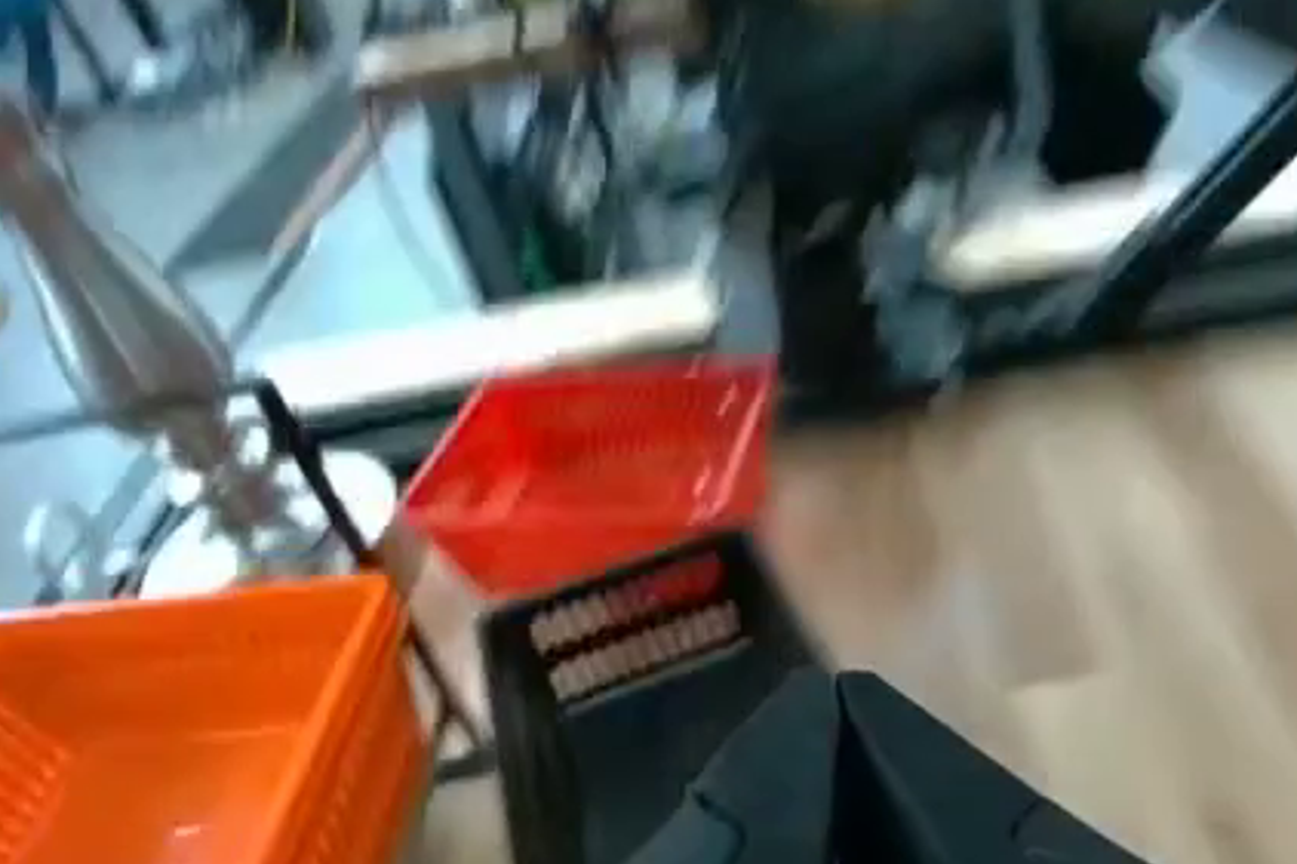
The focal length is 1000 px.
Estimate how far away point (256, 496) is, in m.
0.450
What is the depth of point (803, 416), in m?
0.522
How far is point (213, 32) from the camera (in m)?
4.482
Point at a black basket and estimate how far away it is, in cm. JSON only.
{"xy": [646, 708], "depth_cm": 39.4}
